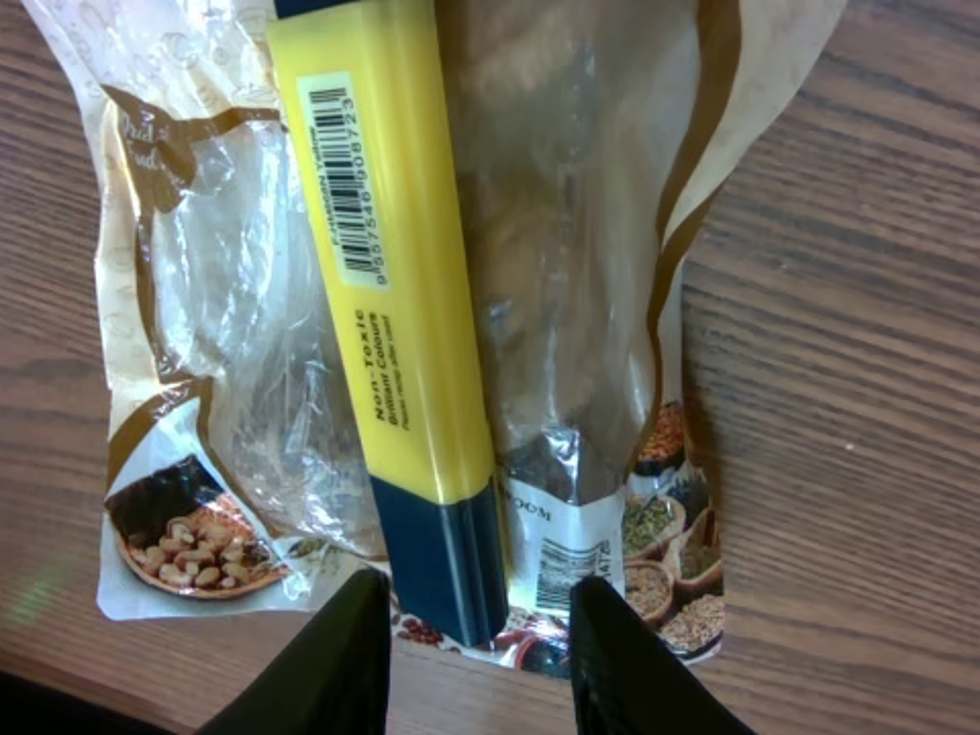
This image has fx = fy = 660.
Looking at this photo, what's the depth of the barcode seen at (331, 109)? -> about 8.9 cm
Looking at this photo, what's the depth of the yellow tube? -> about 8.3 cm
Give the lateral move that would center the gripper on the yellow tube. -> left by 1.6 cm
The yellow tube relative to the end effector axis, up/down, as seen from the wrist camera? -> up by 7.3 cm
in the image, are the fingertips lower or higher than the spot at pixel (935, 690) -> higher
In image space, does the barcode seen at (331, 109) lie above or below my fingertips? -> above
